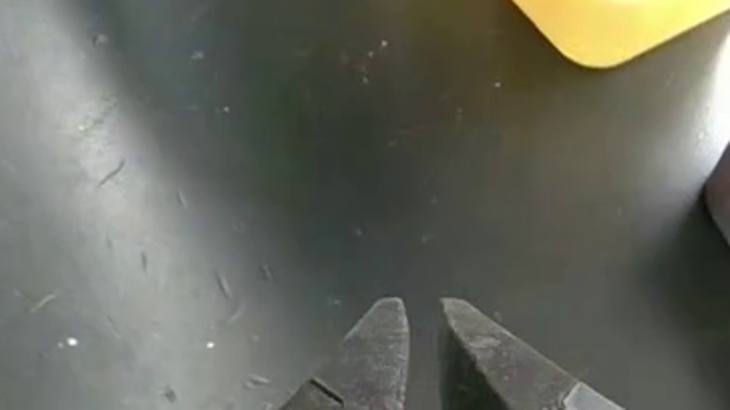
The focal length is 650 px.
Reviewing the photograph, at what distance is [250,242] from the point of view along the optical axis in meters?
0.241

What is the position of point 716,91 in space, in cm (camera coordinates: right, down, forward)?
(14.9, -4.8, 27.6)

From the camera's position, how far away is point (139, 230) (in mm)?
243

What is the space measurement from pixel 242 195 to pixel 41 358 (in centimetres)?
8.9

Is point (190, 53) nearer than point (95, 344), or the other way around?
point (95, 344)

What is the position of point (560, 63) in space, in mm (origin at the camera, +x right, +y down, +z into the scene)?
(84, -61, 284)

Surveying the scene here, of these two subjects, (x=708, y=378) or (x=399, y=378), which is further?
(x=708, y=378)

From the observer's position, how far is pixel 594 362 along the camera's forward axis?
218 mm

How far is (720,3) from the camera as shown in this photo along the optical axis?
271 mm

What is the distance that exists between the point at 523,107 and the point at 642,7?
0.058 metres

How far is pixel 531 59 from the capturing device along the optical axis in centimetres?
28.5

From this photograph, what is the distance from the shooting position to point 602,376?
216 mm

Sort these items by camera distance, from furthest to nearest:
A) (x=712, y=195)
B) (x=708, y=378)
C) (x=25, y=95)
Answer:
(x=25, y=95), (x=712, y=195), (x=708, y=378)

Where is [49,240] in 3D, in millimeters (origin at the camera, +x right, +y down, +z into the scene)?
(-116, 13, 241)

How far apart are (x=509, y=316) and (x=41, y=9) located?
0.246 m

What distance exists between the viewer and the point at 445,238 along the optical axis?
242mm

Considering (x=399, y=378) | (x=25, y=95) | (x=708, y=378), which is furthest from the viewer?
(x=25, y=95)

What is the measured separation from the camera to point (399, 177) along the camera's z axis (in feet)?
0.836

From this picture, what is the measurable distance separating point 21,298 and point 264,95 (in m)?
0.120

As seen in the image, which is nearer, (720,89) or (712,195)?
(712,195)

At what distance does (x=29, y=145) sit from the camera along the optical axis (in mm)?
263

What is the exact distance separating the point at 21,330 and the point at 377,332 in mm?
181

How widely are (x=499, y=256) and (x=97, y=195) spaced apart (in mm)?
153
